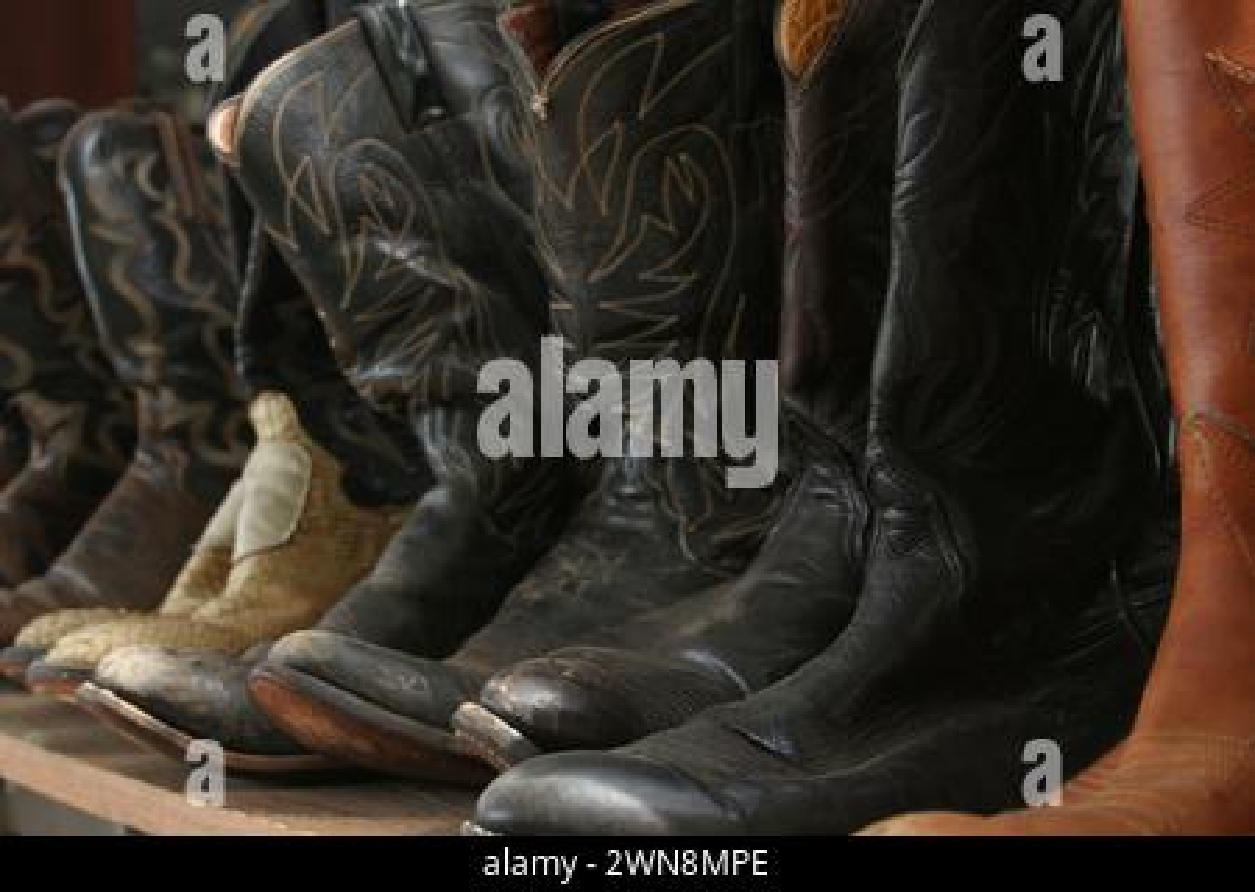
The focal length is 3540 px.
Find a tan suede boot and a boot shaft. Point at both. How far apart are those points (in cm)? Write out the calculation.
Tan suede boot: at (263, 561), depth ≈ 184.1 cm
Boot shaft: at (160, 285), depth ≈ 205.3 cm
Difference in the image plane ≈ 17.4 cm
Depth difference = 205.3 − 184.1 = 21.2 cm
Straight-line distance = √(difference in the image plane² + depth difference²) = √(17.4² + 21.2²) = 27.4 cm
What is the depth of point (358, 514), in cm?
186.2
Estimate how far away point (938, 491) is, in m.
1.424
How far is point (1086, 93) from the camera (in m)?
1.411
